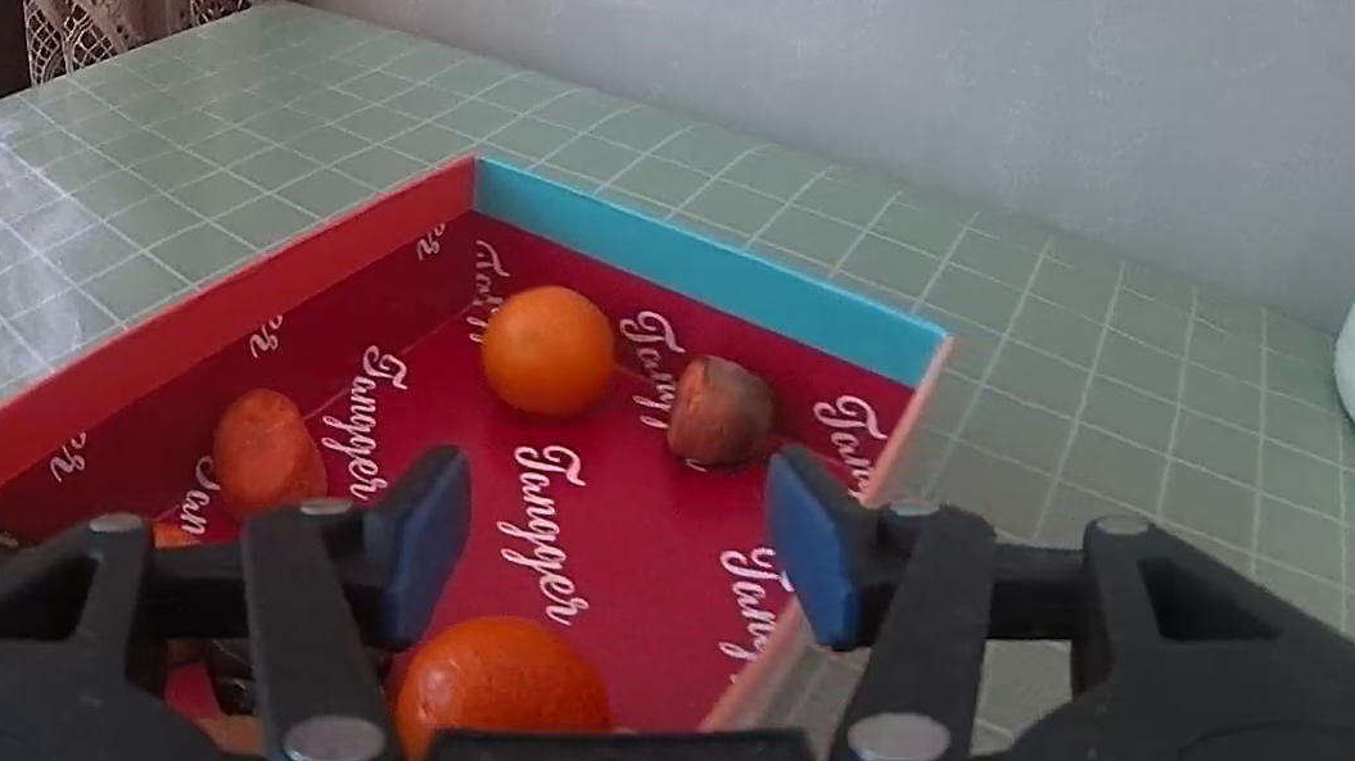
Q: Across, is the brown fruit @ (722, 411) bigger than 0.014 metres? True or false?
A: true
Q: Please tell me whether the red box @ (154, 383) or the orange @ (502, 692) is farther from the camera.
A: the red box
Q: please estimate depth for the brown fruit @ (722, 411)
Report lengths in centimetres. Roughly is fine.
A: 26 centimetres
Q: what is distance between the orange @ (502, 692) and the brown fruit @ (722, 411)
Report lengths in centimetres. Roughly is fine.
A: 12 centimetres
